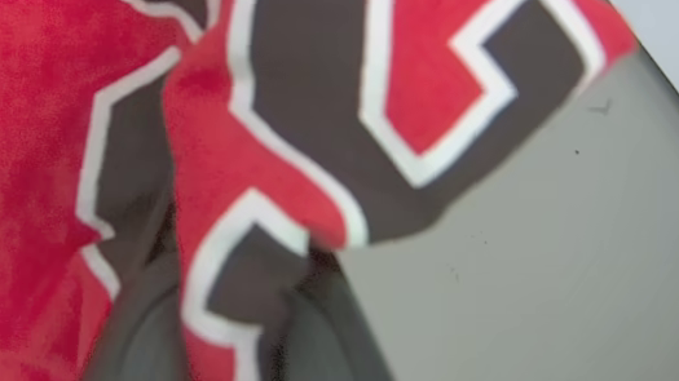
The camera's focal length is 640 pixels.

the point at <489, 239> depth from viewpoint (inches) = 34
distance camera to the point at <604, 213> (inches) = 38
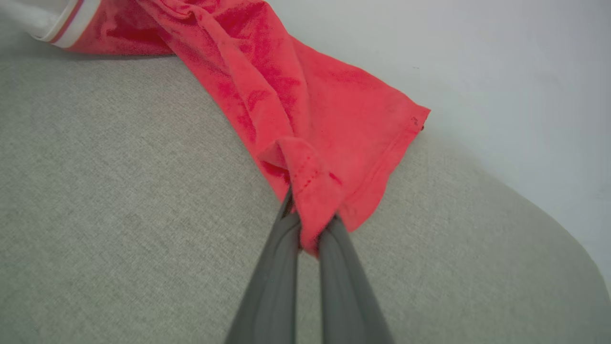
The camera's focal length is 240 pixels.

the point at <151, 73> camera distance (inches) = 9
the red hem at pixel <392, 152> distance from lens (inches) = 9
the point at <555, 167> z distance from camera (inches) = 14
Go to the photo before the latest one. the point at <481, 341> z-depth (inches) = 33
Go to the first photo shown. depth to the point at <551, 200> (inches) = 36
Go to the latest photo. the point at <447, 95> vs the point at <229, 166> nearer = point at <229, 166>
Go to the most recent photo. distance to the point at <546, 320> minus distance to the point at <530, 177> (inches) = -8
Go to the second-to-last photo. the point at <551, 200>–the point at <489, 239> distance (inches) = 5
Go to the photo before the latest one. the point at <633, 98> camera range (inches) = 39
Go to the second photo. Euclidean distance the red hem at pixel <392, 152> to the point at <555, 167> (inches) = 14
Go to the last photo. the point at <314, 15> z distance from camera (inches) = 16
